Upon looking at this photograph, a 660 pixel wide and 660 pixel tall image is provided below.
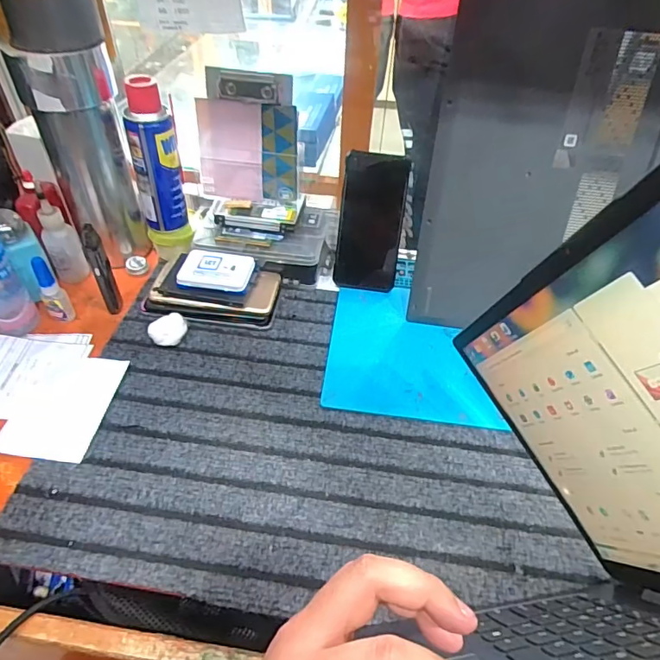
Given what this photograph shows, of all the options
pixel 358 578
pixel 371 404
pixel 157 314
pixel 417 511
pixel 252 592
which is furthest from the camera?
pixel 157 314

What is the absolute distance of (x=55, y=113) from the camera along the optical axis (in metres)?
0.49

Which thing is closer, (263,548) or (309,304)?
(263,548)

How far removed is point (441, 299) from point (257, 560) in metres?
0.33

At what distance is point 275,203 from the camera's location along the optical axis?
60.2 cm

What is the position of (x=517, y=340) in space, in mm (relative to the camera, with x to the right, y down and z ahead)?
(133, 8, 340)

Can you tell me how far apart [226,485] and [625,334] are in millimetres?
332

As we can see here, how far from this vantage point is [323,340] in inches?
21.71

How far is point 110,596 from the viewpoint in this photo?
1.279ft

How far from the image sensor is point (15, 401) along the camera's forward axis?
481 mm

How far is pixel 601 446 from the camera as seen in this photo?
1.026 ft

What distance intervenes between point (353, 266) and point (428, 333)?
0.13 meters

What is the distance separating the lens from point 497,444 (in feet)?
1.53

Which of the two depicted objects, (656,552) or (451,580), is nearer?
(656,552)

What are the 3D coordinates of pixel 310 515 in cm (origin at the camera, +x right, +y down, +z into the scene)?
(-1.7, 15.9, 41.3)

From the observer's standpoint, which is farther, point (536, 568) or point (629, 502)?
point (536, 568)

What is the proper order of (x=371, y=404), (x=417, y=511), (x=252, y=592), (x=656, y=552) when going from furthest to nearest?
(x=371, y=404), (x=417, y=511), (x=252, y=592), (x=656, y=552)

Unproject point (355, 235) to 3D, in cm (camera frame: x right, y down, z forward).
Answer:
(3.1, -11.6, 59.1)

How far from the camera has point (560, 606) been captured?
0.34 metres

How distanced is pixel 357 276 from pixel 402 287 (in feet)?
0.20

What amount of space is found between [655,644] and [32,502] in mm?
452

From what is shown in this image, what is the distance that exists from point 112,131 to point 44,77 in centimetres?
8.4

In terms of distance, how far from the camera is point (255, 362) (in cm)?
52.8
